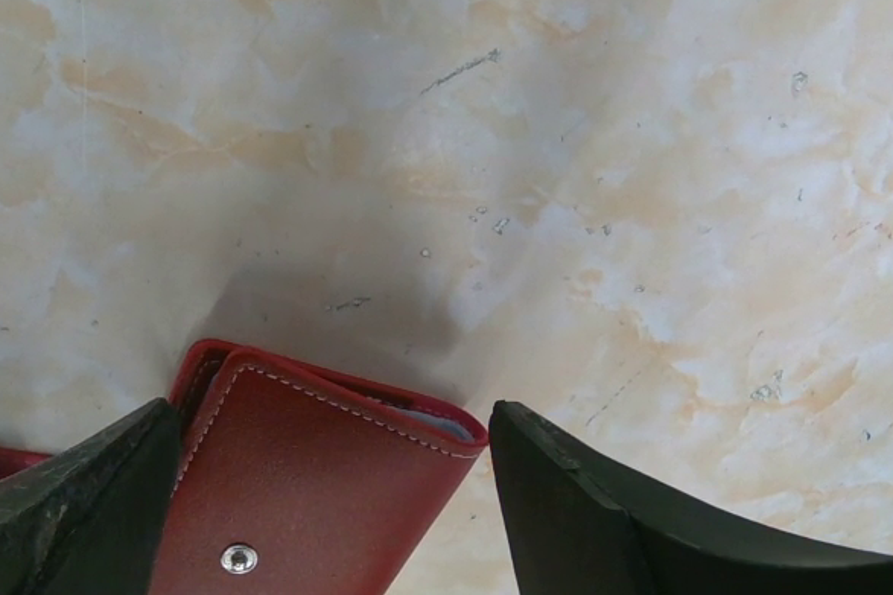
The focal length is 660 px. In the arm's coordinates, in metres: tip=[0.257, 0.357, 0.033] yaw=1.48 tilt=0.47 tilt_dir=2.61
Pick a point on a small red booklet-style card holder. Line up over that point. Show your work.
Small red booklet-style card holder: at (327, 458)
Going straight down, the gripper lands at: (335, 410)
Error right in the image ≈ -0.002 m
Error up in the image ≈ -0.011 m
Image right, in the arm's axes = (cos(yaw), sin(yaw)) = (cos(1.48), sin(1.48)) = (0.091, 0.996)
Image up, in the arm's axes = (-sin(yaw), cos(yaw)) = (-0.996, 0.091)
Move = error right × image right + error up × image up = -0.002 × (0.091, 0.996) + (-0.011) × (-0.996, 0.091) = (0.011, -0.003) m
Target = tip + move = (0.257, 0.357) + (0.011, -0.003) = (0.268, 0.354) m
Distance to move = √(0.011² + (-0.003)²) = 0.011 m
Lined up before the move (within 0.02 m)? 0.011 < 0.02, so yes
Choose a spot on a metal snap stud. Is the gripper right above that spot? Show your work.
Metal snap stud: at (238, 559)
Going straight down, the gripper lands at: (335, 410)
Error right in the image ≈ -0.025 m
Error up in the image ≈ -0.039 m
Image right, in the arm's axes = (cos(yaw), sin(yaw)) = (cos(1.48), sin(1.48)) = (0.091, 0.996)
Image up, in the arm's axes = (-sin(yaw), cos(yaw)) = (-0.996, 0.091)
Move = error right × image right + error up × image up = -0.025 × (0.091, 0.996) + (-0.039) × (-0.996, 0.091) = (0.037, -0.028) m
Target = tip + move = (0.257, 0.357) + (0.037, -0.028) = (0.294, 0.329) m
Distance to move = √(0.037² + (-0.028)²) = 0.046 m
Lined up (within 0.02 m)? 0.046 ≥ 0.02, so no
